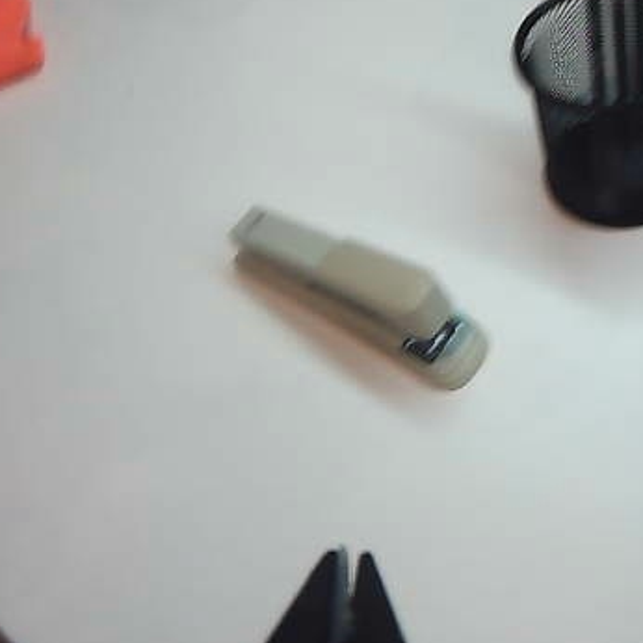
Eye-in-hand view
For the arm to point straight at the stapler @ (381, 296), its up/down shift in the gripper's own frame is 5.8 inches down.
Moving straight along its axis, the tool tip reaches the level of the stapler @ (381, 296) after 10.1 inches.
